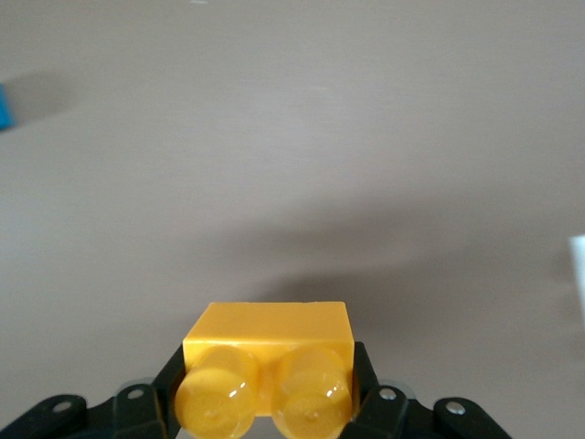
is point (x=531, y=58) closer than 40cm to the camera
Format: JSON
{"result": true}

is point (x=523, y=398) closer than 40cm to the camera
Format: JSON
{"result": true}

is point (x=562, y=155) closer than 44cm to the camera
Format: JSON
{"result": true}

is point (x=442, y=64) closer than 10cm to the camera
Format: JSON
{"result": false}

is point (x=412, y=82) closer than 10cm to the camera
Format: JSON
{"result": false}

is point (x=312, y=344) closer than 30cm to the camera
Format: JSON
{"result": true}

distance camera point (x=384, y=58)
In cm, please. Format: JSON
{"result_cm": 24.2}

I need the actual distance from point (x=312, y=344) to point (x=562, y=155), not the on-screen one. In cm, please. Format: JSON
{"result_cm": 23.5}

